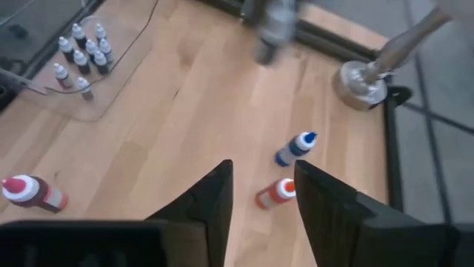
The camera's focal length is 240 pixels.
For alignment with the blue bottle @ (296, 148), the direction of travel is right.
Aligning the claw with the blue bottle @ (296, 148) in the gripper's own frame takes 89 mm right and 111 mm down.
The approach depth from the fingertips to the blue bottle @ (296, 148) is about 270 mm.
